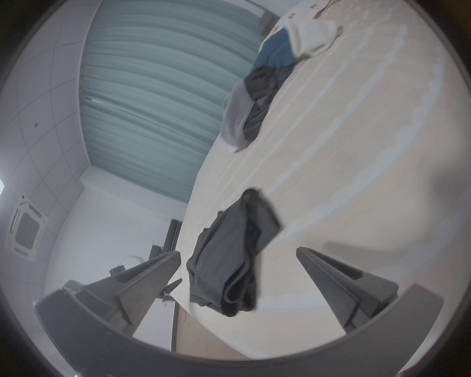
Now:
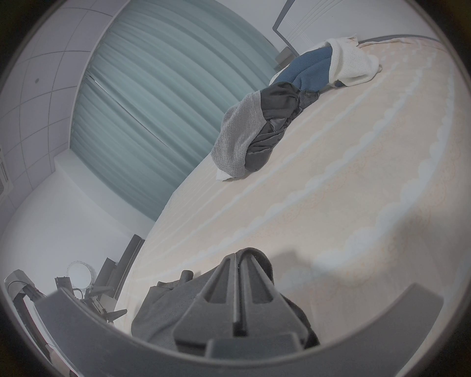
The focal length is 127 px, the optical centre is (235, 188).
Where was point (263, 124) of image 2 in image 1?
[252, 105]
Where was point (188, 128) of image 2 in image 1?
[195, 113]
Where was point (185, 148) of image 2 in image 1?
[198, 131]
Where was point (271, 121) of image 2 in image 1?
[258, 101]
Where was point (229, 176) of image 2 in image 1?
[236, 148]
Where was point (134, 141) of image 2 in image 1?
[150, 139]
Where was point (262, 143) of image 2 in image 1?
[253, 120]
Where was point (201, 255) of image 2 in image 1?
[227, 201]
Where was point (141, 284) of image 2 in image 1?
[190, 245]
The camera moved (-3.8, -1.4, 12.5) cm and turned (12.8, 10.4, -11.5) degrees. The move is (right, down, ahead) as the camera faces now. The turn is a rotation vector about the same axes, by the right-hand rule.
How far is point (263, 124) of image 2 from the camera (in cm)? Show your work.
Match in image 1: (252, 105)
Lens distortion: too large to triangulate
Depth ≈ 25.9 cm
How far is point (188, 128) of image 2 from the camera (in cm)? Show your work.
Match in image 1: (195, 113)
Lens distortion: too large to triangulate
Depth ≈ 138.2 cm
